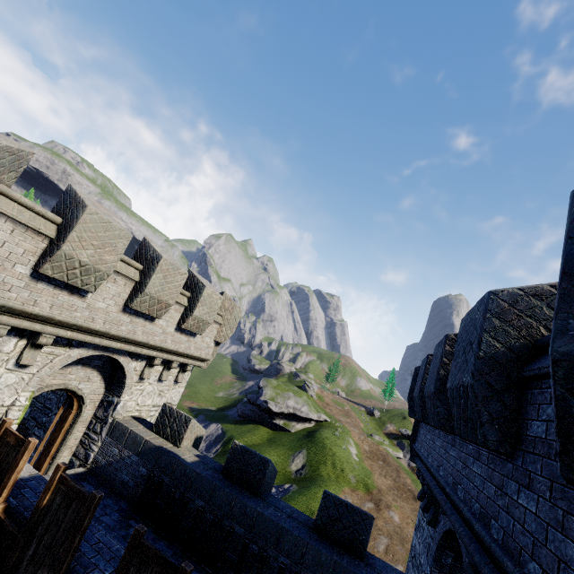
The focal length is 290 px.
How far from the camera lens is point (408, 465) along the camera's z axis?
50.2 m

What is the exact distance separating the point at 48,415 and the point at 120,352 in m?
6.78

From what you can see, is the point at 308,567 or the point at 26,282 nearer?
the point at 26,282

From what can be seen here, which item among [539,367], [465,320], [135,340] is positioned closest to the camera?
[539,367]

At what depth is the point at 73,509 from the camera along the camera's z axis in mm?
4875

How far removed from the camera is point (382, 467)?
4203cm

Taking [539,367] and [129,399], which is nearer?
[539,367]

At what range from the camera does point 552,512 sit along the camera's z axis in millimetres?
2162

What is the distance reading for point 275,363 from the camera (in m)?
75.6

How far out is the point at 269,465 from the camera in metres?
8.38

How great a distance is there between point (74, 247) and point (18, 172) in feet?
5.68

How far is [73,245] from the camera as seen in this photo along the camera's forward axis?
21.4 ft

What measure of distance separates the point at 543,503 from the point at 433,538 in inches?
243

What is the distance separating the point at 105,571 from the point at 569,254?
25.3 feet

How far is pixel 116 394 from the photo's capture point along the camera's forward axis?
32.8 ft

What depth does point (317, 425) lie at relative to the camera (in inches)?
1944

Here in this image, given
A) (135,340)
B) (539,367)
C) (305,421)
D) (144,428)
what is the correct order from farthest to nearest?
(305,421), (144,428), (135,340), (539,367)

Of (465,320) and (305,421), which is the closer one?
(465,320)

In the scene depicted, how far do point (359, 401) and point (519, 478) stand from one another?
7826cm

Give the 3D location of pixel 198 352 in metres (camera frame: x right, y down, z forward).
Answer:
(-3.84, 2.82, 12.46)

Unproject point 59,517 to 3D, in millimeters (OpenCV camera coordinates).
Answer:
(-3880, 3942, 4898)

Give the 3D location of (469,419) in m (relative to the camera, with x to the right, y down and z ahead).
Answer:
(2.21, 1.60, 3.48)

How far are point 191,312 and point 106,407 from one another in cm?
425
